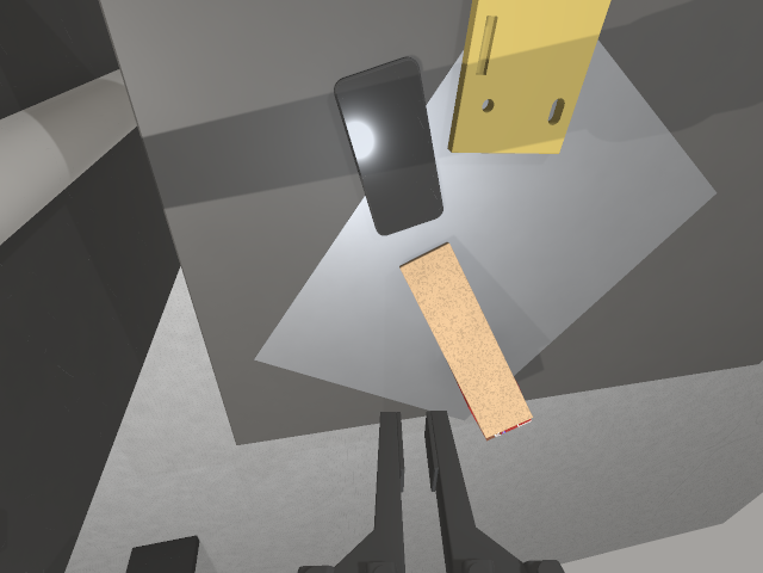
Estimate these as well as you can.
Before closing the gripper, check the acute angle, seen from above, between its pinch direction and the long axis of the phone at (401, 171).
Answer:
76 deg
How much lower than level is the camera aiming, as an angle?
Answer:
52 deg
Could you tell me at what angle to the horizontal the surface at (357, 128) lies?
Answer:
0 deg
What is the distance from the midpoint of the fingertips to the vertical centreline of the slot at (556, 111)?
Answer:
22cm
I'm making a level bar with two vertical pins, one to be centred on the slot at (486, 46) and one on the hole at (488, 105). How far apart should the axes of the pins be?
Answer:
5cm
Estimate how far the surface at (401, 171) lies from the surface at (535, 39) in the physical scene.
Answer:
16cm
